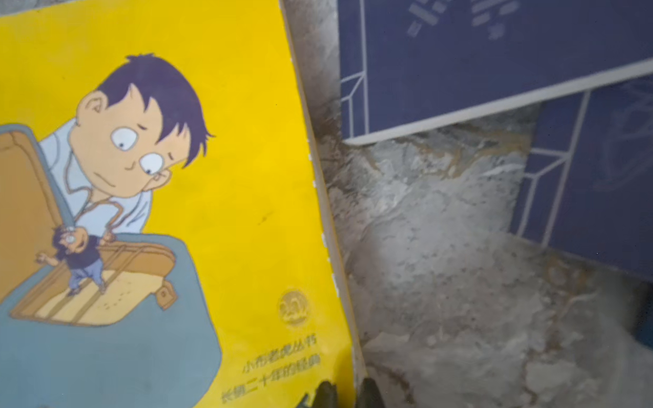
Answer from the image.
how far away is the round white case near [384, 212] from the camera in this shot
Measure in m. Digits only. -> no round white case in this image
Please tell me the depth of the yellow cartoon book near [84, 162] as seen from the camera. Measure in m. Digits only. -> 0.122
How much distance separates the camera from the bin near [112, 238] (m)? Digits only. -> bin not found
